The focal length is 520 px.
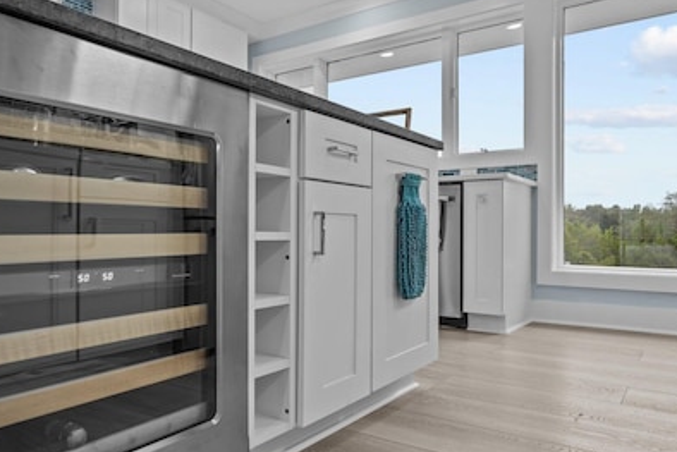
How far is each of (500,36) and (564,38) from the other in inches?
20.0

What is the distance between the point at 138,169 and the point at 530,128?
3195 millimetres

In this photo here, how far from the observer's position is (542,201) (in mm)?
3493

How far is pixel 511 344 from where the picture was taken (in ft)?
9.04

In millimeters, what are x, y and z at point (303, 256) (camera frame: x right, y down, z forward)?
(-87, 80, 1335)

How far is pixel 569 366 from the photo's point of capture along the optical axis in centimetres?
228

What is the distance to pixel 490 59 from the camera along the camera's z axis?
4.00m

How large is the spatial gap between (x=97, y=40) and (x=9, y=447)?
0.65 metres

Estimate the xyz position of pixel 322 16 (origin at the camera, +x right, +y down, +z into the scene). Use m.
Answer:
(-0.14, -1.94, 4.87)

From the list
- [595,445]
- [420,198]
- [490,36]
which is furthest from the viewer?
[490,36]

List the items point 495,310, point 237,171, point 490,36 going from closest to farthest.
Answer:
point 237,171 → point 495,310 → point 490,36

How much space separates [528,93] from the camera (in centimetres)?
363

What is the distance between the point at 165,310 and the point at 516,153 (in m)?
3.16

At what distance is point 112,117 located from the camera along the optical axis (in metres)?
0.92

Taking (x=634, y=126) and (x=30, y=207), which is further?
(x=634, y=126)

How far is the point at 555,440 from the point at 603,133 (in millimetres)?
2585

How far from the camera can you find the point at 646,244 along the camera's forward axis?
10.6ft

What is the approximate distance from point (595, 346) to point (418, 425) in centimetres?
156

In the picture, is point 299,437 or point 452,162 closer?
point 299,437

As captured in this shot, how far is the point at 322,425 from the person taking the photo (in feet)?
4.98

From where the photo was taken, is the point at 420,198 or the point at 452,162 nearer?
the point at 420,198

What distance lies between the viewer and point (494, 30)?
3.96 m

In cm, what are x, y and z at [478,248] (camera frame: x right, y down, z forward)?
(87, 14, 316)
